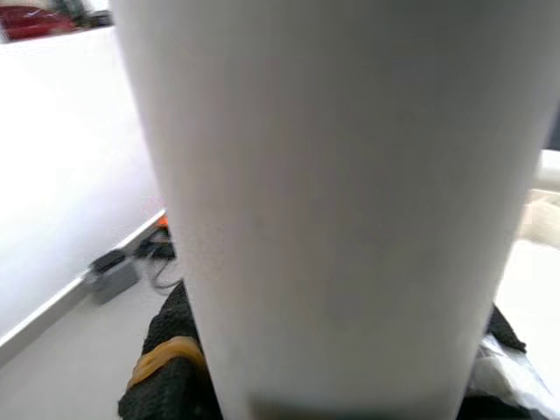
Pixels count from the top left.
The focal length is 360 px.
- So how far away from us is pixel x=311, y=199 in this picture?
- 0.052 m
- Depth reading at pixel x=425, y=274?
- 0.052 m
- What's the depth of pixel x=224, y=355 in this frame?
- 0.066 m
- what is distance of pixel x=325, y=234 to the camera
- 0.054 m
